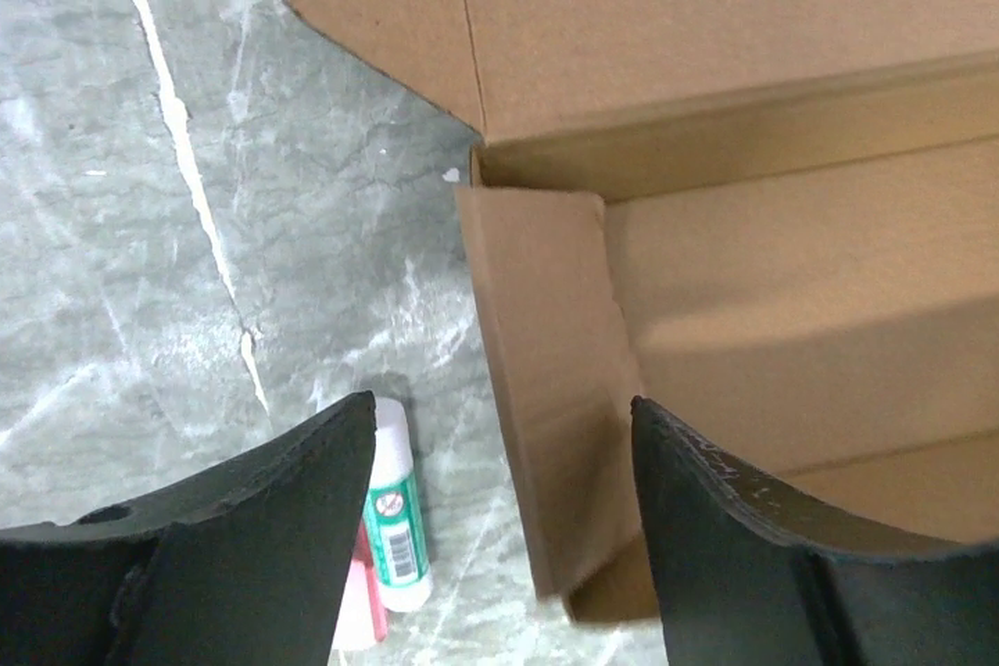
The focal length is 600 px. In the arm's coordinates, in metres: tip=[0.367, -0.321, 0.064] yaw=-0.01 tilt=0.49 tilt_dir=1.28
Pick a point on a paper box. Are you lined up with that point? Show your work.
Paper box: pixel (776, 207)
Going straight down, the gripper lands at: (502, 406)
Error right in the picture ~ 0.088 m
Error up in the picture ~ 0.040 m
Picture right, in the arm's axes = (cos(yaw), sin(yaw)) = (cos(-0.01), sin(-0.01)) = (1.000, -0.010)
Picture up, in the arm's axes = (-sin(yaw), cos(yaw)) = (0.010, 1.000)
Move = error right * picture right + error up * picture up = 0.088 * (1.000, -0.010) + 0.040 * (0.010, 1.000) = (0.088, 0.039) m
Target = tip + move = (0.367, -0.321) + (0.088, 0.039) = (0.455, -0.282) m
Distance to move = sqrt(0.088**2 + 0.039**2) = 0.096 m
Lined up (within 0.02 m)? 0.096 >= 0.02, so no
